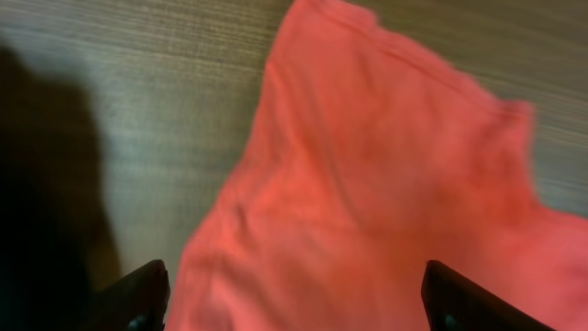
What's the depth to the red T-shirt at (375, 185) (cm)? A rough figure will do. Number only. 20
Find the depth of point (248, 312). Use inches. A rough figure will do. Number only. 7
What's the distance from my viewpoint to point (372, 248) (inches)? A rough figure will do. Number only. 8
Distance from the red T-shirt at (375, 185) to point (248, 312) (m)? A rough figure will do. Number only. 0.11
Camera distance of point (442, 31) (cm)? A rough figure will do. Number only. 21
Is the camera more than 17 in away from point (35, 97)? no
